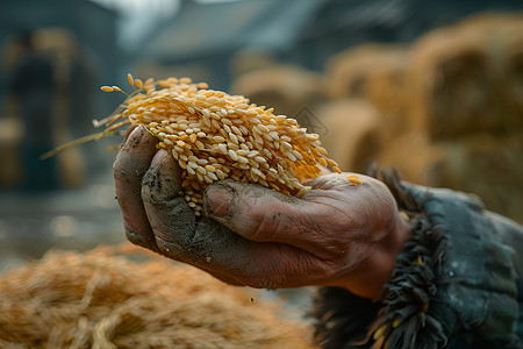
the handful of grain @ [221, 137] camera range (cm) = 30.9
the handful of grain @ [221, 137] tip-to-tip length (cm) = 11.0
